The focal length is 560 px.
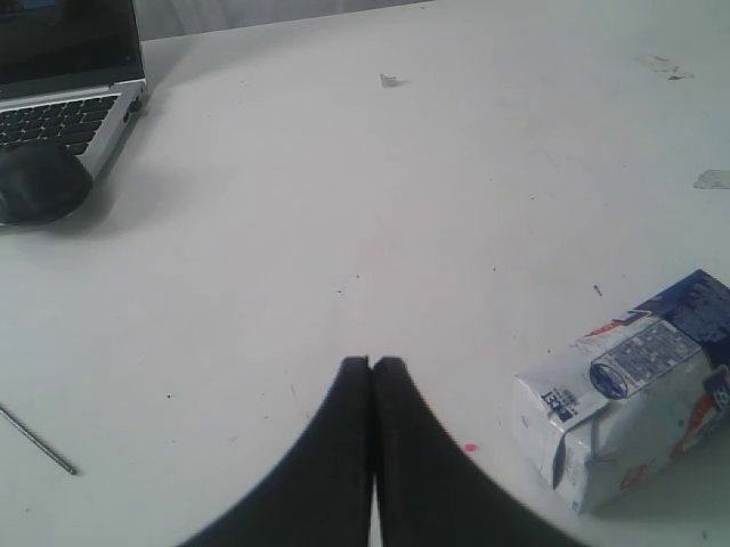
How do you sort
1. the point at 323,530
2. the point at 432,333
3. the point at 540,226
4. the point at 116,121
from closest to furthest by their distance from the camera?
the point at 323,530 → the point at 432,333 → the point at 540,226 → the point at 116,121

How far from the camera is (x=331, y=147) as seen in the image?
452 mm

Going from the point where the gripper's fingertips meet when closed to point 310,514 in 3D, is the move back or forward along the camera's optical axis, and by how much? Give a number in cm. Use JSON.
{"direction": "back", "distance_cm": 5.5}

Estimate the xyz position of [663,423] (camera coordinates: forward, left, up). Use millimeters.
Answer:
(197, -104, -61)

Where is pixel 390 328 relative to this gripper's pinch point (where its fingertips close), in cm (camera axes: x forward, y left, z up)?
(17.7, -1.3, -1.1)

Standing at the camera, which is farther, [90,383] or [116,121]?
[116,121]

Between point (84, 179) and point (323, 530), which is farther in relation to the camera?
point (84, 179)

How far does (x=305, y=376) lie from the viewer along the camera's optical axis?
28.2 cm

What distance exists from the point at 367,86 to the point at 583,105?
0.640 feet

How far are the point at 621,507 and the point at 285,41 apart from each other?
1.950 ft

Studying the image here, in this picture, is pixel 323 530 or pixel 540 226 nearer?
pixel 323 530

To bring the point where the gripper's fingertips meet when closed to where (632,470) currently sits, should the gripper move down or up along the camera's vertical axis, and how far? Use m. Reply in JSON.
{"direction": "down", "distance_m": 0.047}

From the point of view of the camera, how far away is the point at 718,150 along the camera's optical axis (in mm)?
375

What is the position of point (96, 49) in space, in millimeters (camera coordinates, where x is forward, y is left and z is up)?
(550, 259, 193)

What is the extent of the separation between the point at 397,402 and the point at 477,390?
178 mm

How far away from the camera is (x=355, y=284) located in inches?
12.89

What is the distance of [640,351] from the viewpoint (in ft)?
0.66

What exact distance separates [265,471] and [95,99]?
425 mm

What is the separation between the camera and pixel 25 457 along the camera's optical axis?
10.67 inches

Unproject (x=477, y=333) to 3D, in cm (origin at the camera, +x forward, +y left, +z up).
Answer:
(28.7, -5.8, -4.3)

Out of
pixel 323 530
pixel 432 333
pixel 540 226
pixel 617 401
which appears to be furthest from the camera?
pixel 540 226

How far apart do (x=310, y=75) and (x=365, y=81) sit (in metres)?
0.07

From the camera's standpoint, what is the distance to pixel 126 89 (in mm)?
539

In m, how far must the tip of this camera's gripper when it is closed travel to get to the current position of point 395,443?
0.04

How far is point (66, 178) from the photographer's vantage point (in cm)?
40.3

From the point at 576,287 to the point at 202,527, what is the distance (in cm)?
21.3

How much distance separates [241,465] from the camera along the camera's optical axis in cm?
25.1
